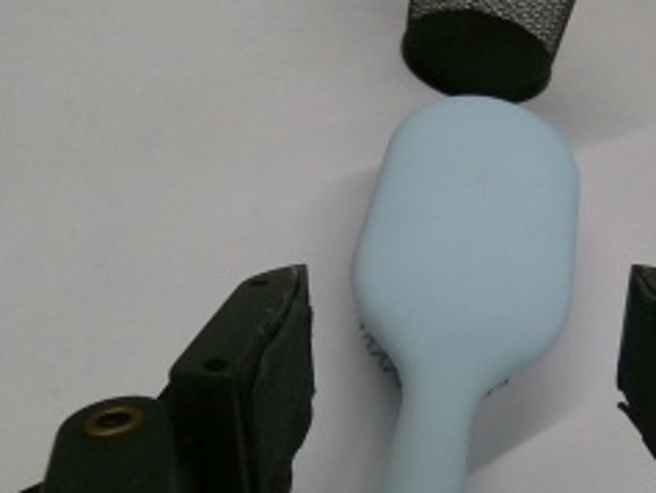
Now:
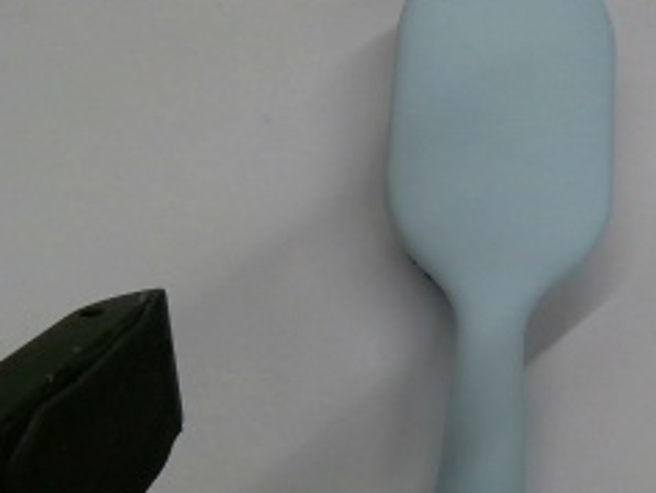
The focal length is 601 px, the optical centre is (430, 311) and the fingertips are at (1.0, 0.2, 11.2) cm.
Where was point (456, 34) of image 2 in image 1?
[438, 149]
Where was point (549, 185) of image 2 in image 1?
[511, 278]
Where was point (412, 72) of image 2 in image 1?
[393, 173]
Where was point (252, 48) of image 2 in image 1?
[255, 159]
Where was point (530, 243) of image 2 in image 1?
[487, 327]
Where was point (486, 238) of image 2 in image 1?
[445, 316]
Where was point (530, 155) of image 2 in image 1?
[496, 250]
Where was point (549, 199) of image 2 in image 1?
[510, 290]
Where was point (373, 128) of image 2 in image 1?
[353, 235]
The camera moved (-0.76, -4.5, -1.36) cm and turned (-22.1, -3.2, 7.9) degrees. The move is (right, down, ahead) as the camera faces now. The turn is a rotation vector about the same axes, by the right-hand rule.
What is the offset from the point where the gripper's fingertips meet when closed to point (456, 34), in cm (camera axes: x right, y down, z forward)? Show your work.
Same point in image 1: (438, 149)
Lens distortion: small
Without the rotation = (438, 149) rotated by (22.1, 3.2, -7.9) degrees = (432, -147)
Disparity in y = -147 - 34 = -181 px
Pixels from centre = -147 - 311 = -458 px
Depth = (focal length * move down - pixels from centre * move ahead) / disparity = (601 * (-4.5) - (-458) * (-1.36)) / (-181) = (-2704.5 - 622.88) / (-181) = -3327.38 / (-181) = 18.4 cm
Right of the camera = (x - centre x) * depth / focal length = (456 - 430) * 18.4 / 601 = 0.8 cm
Down from the camera = (y - centre y) * depth / focal length = (34 - 311) * 18.4 / 601 = -8.5 cm
Offset = (right, down, depth) - fingertips = (0.8, -8.5, 18.4) - (1.0, 0.2, 11.2) = (-0.2, -8.7, 7.2) cm
Would the fingertips close on that exact spot? no
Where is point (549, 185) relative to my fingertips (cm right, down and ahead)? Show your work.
Same point in image 1: (511, 278)
Lens distortion: small
Without the rotation = (511, 278) rotated by (22.1, 3.2, -7.9) degrees = (533, 11)
Disparity in y = 11 - 185 = -174 px
Pixels from centre = 11 - 311 = -300 px
Depth = (focal length * move down - pixels from centre * move ahead) / disparity = (601 * (-4.5) - (-300) * (-1.36)) / (-174) = (-2704.5 - 408) / (-174) = -3112.5 / (-174) = 17.9 cm
Right of the camera = (x - centre x) * depth / focal length = (549 - 430) * 17.9 / 601 = 3.5 cm
Down from the camera = (y - centre y) * depth / focal length = (185 - 311) * 17.9 / 601 = -3.8 cm
Offset = (right, down, depth) - fingertips = (3.5, -3.8, 17.9) - (1.0, 0.2, 11.2) = (2.5, -4.0, 6.7) cm
Would the fingertips close on that exact spot? no
